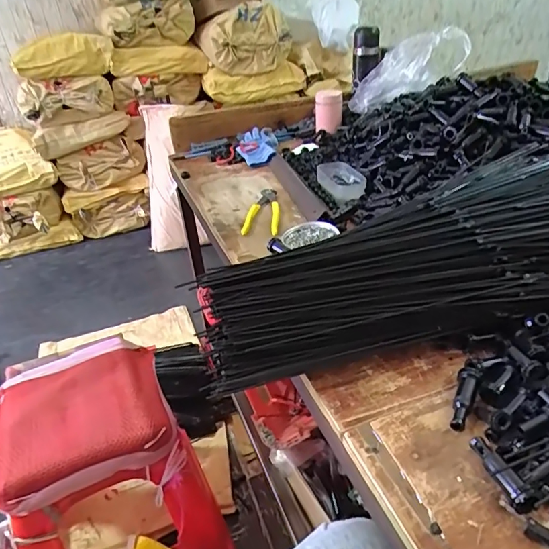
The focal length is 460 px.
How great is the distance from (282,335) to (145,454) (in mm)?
445

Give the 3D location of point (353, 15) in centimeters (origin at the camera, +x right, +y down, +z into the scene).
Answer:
(35.5, -116.3, 208.7)

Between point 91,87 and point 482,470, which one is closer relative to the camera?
point 482,470

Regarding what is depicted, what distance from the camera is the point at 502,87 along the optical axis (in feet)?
2.800

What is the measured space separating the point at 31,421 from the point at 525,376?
2.540ft

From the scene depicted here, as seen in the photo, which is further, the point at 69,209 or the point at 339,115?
the point at 69,209

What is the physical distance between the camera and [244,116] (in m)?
1.149

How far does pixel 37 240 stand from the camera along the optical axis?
2.127 meters

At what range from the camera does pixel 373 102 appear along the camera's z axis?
3.595 ft

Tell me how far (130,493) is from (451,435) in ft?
3.240

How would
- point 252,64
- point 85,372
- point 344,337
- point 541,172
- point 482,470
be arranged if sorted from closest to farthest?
1. point 482,470
2. point 344,337
3. point 541,172
4. point 85,372
5. point 252,64

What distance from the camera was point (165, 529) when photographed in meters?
1.075

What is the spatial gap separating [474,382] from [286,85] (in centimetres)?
192.5

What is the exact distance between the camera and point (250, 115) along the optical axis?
1148 millimetres

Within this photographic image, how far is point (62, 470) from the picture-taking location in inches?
28.73

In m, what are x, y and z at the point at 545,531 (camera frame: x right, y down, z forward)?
(0.199, 0.189, 0.342)

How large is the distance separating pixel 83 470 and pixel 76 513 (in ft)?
1.557

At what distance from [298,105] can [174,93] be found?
3.904 feet

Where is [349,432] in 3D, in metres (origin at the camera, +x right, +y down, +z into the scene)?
(0.071, 0.150, 0.440)

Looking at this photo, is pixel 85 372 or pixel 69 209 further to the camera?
pixel 69 209

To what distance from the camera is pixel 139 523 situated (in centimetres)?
108.7

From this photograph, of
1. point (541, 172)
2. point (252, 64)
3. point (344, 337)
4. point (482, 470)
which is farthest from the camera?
point (252, 64)

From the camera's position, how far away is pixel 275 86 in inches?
82.09
